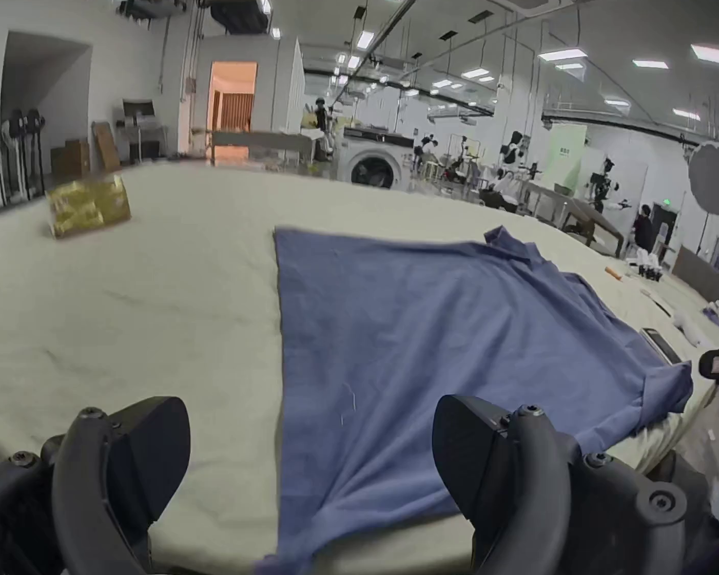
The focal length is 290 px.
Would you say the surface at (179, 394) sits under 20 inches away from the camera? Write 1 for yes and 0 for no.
1
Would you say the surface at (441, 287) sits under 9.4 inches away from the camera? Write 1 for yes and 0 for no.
0
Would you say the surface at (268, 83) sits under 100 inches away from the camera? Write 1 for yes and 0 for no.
0
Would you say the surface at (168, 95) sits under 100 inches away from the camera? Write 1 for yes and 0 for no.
0
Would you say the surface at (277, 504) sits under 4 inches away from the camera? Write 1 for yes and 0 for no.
0
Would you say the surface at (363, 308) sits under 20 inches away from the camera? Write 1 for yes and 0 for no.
1
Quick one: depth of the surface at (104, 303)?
8.8 inches
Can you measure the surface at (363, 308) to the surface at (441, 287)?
5.9 inches
